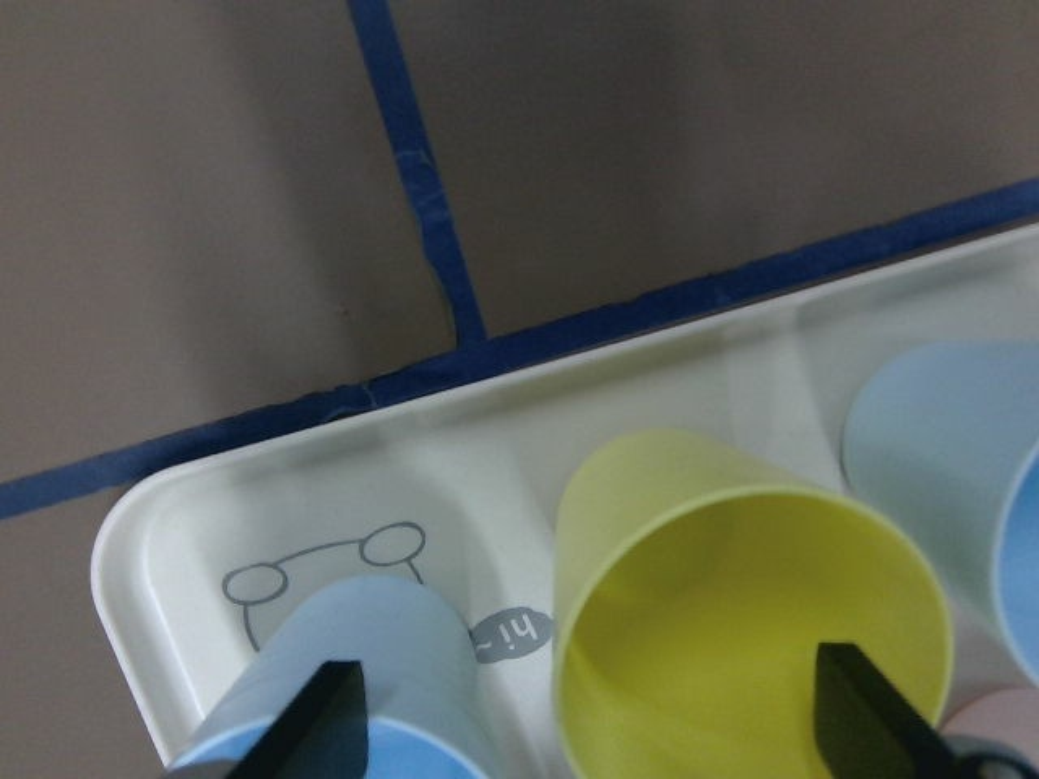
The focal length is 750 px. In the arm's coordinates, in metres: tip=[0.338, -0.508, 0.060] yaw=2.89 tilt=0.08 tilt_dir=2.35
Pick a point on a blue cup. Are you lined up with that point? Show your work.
Blue cup: pixel (406, 649)
Where the gripper would land: (582, 662)
Gap right in the picture ≈ -0.039 m
Gap up in the picture ≈ -0.003 m
Picture right, in the arm's axes = (cos(yaw), sin(yaw)) = (cos(2.89), sin(2.89)) = (-0.969, 0.249)
Picture up, in the arm's axes = (-sin(yaw), cos(yaw)) = (-0.249, -0.969)
Move = gap right × picture right + gap up × picture up = -0.039 × (-0.969, 0.249) + (-0.003) × (-0.249, -0.969) = (0.039, -0.007) m
New position = tip + move = (0.338, -0.508) + (0.039, -0.007) = (0.377, -0.515) m
Length of the move = √(0.039² + (-0.007)²) = 0.040 m
Lined up (within 0.02 m)? 0.040 ≥ 0.02, so no
